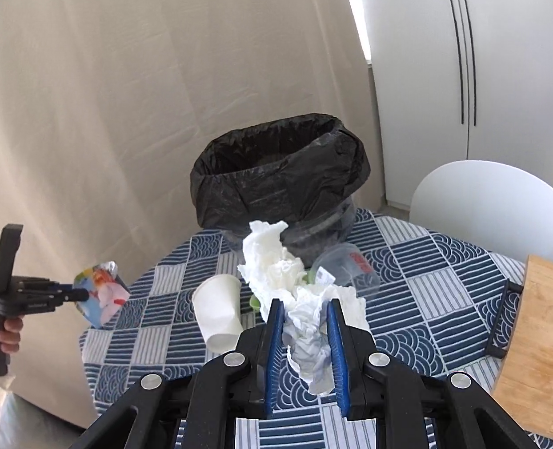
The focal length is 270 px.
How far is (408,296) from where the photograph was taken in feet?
1.063

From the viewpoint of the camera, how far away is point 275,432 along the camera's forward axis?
232 millimetres

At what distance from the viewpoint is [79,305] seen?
0.309 metres

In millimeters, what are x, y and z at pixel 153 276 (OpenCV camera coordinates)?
(-254, 104, 516)

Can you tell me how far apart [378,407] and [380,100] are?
148.4 cm

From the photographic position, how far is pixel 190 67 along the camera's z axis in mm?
647

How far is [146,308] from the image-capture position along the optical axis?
0.449 m

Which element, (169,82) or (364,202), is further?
(364,202)

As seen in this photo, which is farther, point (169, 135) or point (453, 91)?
point (453, 91)

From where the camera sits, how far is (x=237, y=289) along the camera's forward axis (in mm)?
360

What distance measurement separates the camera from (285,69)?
0.855 m

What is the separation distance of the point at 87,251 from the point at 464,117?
150.4 cm

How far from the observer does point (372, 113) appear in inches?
50.87

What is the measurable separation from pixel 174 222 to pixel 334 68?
0.883 m

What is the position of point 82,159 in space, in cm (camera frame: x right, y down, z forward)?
(-47.4, -16.3, 52.7)

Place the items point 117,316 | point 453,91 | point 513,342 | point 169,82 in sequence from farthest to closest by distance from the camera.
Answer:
point 453,91 → point 169,82 → point 117,316 → point 513,342

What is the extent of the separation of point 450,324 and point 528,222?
11.18 inches

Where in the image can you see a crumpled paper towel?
(297, 295)

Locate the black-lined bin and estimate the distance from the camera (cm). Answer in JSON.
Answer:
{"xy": [278, 175], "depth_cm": 30.4}
